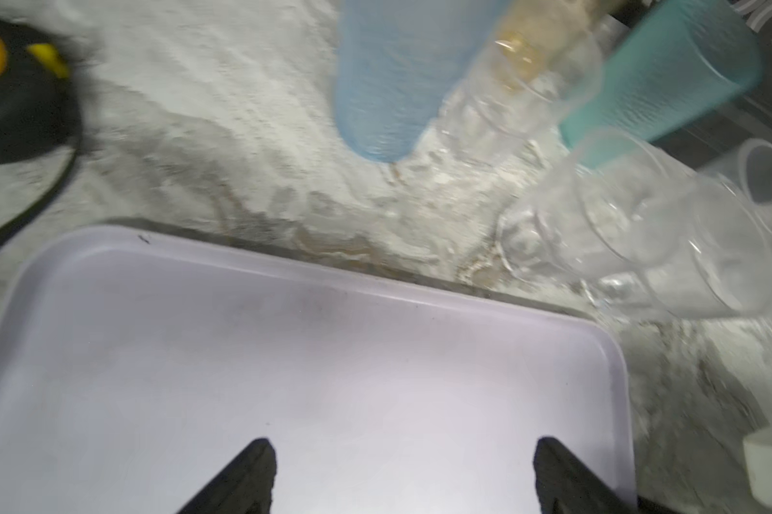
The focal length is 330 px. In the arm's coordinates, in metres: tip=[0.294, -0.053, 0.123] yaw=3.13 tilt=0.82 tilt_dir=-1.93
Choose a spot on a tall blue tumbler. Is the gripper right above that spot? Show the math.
Tall blue tumbler: at (409, 43)
Where the gripper would land: (345, 417)
Offset right in the picture ≈ 0.004 m
Offset up in the picture ≈ 0.156 m
Picture right, in the arm's axes = (cos(yaw), sin(yaw)) = (cos(3.13), sin(3.13)) = (-1.000, 0.012)
Picture up, in the arm's axes = (-sin(yaw), cos(yaw)) = (-0.012, -1.000)
Move = offset right * picture right + offset up * picture up = 0.004 * (-1.000, 0.012) + 0.156 * (-0.012, -1.000) = (-0.006, -0.156) m
Target = tip + move = (0.294, -0.053) + (-0.006, -0.156) = (0.288, -0.209) m
Length of the move = sqrt((-0.006)^2 + (-0.156)^2) = 0.156 m
Lined up (within 0.02 m)? 0.156 >= 0.02, so no
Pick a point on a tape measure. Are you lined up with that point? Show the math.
Tape measure: at (24, 126)
Where the gripper would land: (345, 417)
Offset right in the picture ≈ -0.166 m
Offset up in the picture ≈ 0.131 m
Picture right, in the arm's axes = (cos(yaw), sin(yaw)) = (cos(3.13), sin(3.13)) = (-1.000, 0.012)
Picture up, in the arm's axes = (-sin(yaw), cos(yaw)) = (-0.012, -1.000)
Move = offset right * picture right + offset up * picture up = -0.166 * (-1.000, 0.012) + 0.131 * (-0.012, -1.000) = (0.164, -0.133) m
Target = tip + move = (0.294, -0.053) + (0.164, -0.133) = (0.458, -0.186) m
Length of the move = sqrt(0.164^2 + (-0.133)^2) = 0.211 m
Lined up (within 0.02 m)? 0.211 >= 0.02, so no
